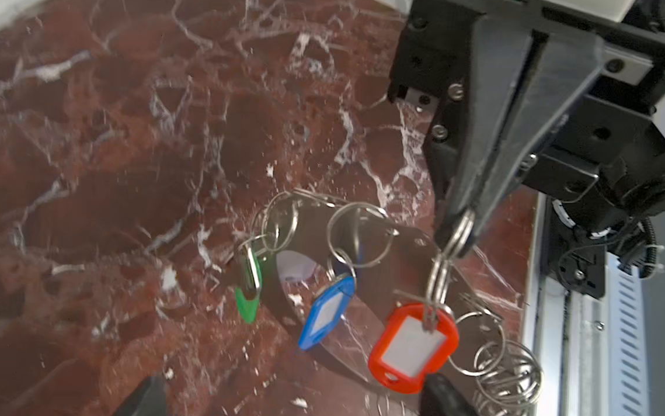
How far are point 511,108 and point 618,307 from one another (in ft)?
1.470

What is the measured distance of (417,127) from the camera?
0.548 meters

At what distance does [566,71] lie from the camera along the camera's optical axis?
141mm

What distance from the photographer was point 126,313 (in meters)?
0.344

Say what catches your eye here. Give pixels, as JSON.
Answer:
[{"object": "keyring", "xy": [330, 310]}]

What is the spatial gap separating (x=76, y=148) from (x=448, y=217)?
1.393ft

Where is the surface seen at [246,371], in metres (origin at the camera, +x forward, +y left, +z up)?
(0.351, 0.077, -0.133)

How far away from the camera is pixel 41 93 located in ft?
1.386

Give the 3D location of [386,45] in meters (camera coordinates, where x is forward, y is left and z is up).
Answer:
(0.622, -0.084, 0.243)

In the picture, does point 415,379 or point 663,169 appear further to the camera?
point 663,169

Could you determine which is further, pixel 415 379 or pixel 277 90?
pixel 277 90

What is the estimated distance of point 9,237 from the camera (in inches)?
13.60

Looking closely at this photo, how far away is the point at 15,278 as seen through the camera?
1.090 feet

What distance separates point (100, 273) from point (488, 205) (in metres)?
0.352

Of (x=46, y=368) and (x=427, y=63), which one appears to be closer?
(x=427, y=63)

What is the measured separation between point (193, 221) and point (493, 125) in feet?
1.094

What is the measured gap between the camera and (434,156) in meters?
0.179

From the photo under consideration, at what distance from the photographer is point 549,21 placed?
0.151 m
